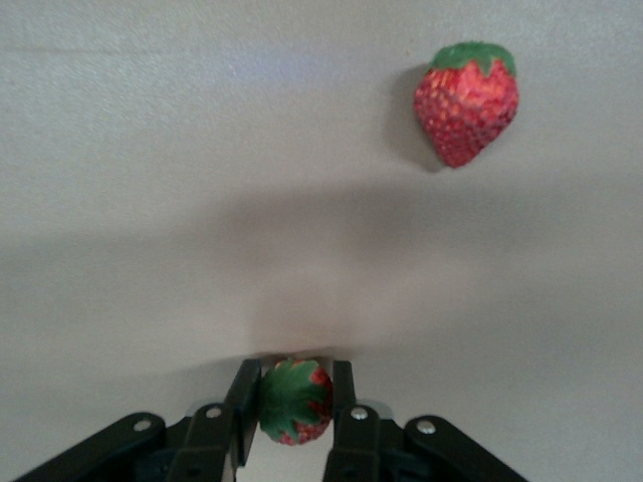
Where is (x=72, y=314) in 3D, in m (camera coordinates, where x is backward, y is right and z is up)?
(-0.154, -0.100, -0.029)

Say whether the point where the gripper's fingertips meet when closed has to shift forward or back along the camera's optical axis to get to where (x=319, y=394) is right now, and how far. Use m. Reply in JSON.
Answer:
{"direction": "back", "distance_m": 0.021}

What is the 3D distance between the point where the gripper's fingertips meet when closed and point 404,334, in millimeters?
49

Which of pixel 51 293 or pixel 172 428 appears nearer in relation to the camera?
pixel 172 428

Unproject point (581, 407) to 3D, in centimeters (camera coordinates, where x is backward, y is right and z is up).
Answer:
(-17.8, 11.9, -7.6)

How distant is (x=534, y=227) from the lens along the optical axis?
0.155m

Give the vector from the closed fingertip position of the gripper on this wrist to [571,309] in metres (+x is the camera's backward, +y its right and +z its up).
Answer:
(-0.002, 0.117, 0.031)

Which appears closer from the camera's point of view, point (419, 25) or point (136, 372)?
point (419, 25)

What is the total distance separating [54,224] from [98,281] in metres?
0.026

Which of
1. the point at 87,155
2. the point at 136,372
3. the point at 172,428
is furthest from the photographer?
the point at 136,372

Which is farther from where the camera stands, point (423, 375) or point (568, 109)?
point (423, 375)

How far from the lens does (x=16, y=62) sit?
13.1 centimetres

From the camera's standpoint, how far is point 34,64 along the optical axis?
5.16 inches

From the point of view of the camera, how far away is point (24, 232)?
145mm

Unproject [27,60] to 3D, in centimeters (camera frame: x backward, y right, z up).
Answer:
(-13.1, -10.0, 6.2)

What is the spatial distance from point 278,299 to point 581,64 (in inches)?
5.65

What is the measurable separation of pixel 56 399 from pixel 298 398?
107 millimetres

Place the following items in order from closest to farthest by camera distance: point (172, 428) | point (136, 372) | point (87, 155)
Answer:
1. point (172, 428)
2. point (87, 155)
3. point (136, 372)

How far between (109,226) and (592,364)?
21.2 cm

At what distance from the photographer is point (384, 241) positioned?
15.3 cm

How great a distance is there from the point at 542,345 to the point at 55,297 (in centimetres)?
20.3

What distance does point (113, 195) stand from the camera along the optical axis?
143mm

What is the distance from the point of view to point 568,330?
16.8 centimetres

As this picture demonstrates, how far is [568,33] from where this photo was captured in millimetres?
138

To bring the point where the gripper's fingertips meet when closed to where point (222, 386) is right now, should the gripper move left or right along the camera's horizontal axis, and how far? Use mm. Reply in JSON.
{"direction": "left", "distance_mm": 33}

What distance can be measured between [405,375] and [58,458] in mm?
125

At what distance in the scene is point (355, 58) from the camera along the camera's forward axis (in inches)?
5.36
